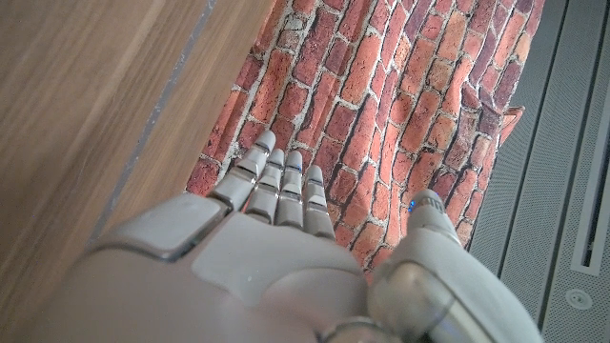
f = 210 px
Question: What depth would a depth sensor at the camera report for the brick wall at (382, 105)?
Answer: ~62.7 centimeters.

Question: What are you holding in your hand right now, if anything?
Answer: I don't appear to be holding anything.

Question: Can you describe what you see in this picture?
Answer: I see my grey robotic hand in front of a creased sheet with a red brick pattern, with a brown wood-grain surface on the left and grey perforated panels on the right.

